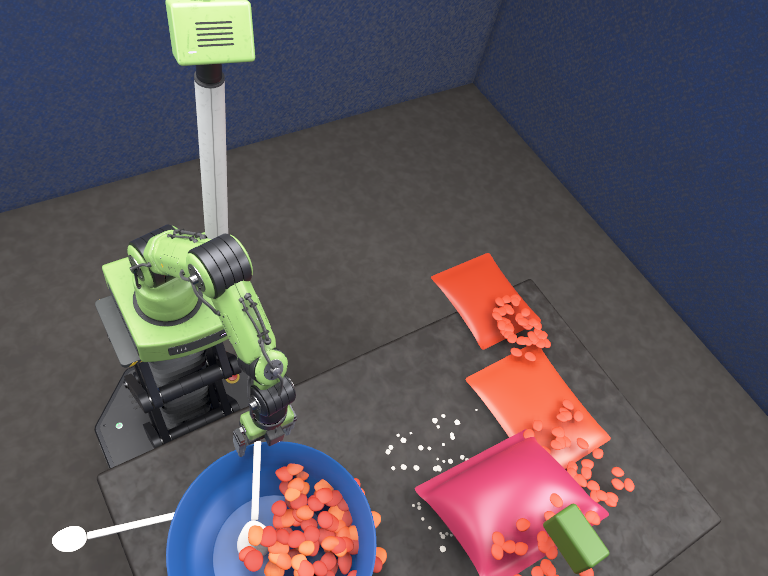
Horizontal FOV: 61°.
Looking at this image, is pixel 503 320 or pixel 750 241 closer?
pixel 503 320

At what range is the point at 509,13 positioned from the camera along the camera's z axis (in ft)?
10.85

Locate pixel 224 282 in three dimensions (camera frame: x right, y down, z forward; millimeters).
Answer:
(-256, -9, 1055)

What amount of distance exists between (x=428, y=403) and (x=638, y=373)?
1440 mm

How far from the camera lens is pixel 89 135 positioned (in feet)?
8.67

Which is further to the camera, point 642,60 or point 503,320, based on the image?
point 642,60

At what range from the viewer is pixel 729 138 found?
2542mm

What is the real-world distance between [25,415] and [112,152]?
1130mm

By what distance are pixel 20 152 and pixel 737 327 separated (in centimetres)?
300.5

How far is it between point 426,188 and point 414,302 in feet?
2.21

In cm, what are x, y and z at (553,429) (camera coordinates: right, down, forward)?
(45.1, 37.7, 175.1)

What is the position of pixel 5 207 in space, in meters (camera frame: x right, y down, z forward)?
(-1.556, -0.331, 2.705)

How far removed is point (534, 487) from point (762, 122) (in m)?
1.74

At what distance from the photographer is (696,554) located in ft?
8.00

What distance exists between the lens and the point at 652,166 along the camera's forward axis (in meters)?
2.89

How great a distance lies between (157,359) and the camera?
146.8 cm

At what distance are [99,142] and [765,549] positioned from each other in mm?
3066

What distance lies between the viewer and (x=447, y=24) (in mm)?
3242

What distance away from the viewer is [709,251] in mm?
2796

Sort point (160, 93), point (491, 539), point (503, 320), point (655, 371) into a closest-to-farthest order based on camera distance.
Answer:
point (491, 539)
point (503, 320)
point (160, 93)
point (655, 371)

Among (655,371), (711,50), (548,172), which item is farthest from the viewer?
(548,172)

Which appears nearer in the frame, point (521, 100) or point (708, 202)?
point (708, 202)

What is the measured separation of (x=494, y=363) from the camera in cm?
187.7
